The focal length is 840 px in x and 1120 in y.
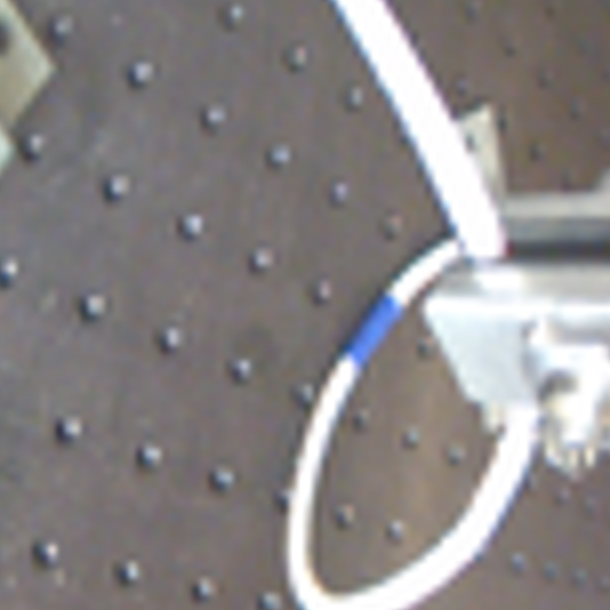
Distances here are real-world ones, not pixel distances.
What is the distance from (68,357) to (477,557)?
17.7 centimetres

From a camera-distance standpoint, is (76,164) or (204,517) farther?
(204,517)

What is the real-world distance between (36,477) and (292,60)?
12.5 centimetres

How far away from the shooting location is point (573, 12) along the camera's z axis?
360mm

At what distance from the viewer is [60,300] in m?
0.212

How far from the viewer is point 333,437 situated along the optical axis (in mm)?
271

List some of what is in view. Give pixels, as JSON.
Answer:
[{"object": "cable", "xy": [381, 36]}]

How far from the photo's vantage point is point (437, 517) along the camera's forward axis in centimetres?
30.3

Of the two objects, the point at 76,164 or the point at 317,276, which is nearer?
the point at 76,164

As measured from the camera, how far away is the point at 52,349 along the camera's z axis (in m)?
0.211

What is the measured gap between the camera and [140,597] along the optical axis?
22.7 centimetres

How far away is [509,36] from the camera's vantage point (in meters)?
0.330

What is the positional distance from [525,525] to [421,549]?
6.3 cm

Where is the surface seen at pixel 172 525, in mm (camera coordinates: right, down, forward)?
(-37, 47, 234)

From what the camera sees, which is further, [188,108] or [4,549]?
[188,108]

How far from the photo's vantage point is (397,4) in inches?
11.35

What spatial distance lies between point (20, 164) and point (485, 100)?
18.5 centimetres

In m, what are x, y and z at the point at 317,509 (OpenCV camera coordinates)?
(0.004, 0.049, 0.267)
